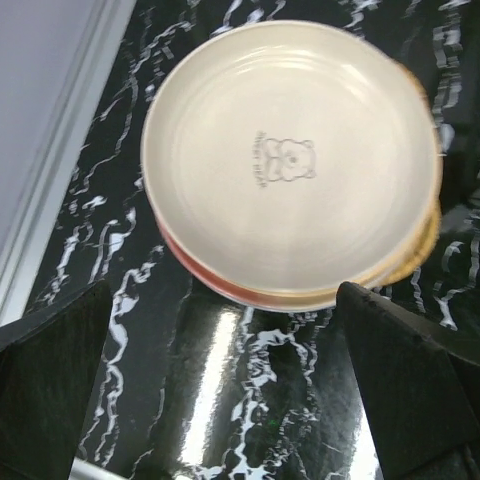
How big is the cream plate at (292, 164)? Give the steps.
Real size: about 19.7 cm
Edges: (144, 176), (434, 138)
Size in pixels = sqrt((434 - 144)^2 + (176 - 138)^2) = 292 px
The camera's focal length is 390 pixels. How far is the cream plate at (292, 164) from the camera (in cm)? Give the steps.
Depth = focal length * real size / size in pixels = 390 * 19.7 / 292 = 26.3 cm
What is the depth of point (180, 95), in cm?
27.7
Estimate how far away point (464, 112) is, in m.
0.35
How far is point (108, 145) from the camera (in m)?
0.40
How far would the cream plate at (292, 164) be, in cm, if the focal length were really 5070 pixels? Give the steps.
Depth = focal length * real size / size in pixels = 5070 * 19.7 / 292 = 342.1 cm
